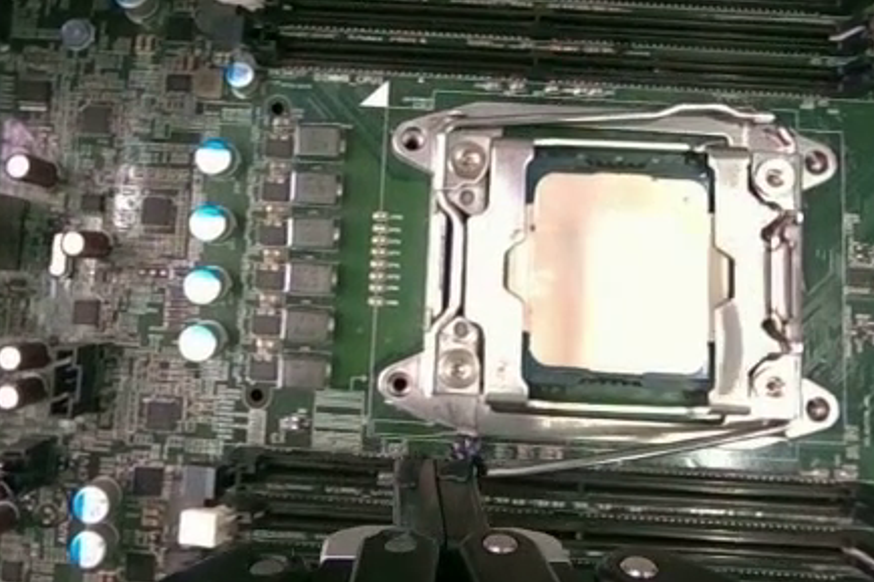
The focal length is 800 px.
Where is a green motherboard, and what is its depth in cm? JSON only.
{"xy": [146, 353], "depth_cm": 18.4}
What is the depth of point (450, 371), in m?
0.18
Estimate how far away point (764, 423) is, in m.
0.18
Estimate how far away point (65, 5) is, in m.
0.20
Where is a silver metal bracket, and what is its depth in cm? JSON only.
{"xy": [446, 270], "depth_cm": 18.1}
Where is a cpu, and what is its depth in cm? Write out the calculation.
Location: (621, 266)
Opposite edges: (606, 371), (615, 174)
Size in the image = √((615 - 606)² + (371 - 174)²) = 197 px
Actual size ≈ 4.4 cm
Distance = focal length · actual size / size in the image = 800 · 4.4 / 197 = 17.9 cm
